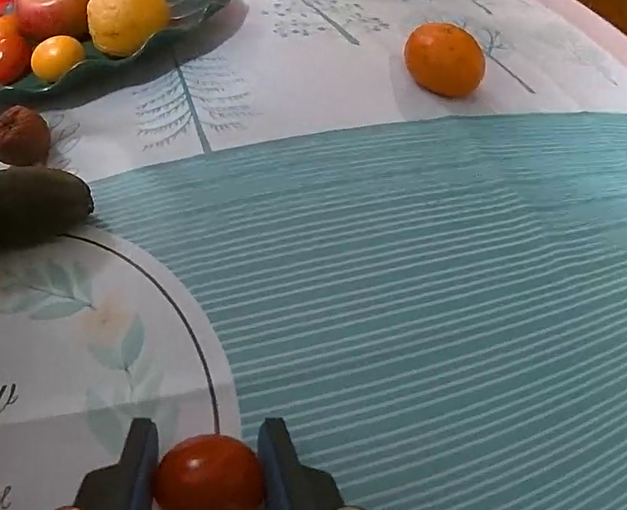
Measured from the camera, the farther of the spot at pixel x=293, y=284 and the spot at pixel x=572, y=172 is the spot at pixel x=572, y=172.
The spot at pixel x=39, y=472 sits 10.9 centimeters from the camera.
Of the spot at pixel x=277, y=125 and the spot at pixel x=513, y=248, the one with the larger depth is the spot at pixel x=277, y=125.
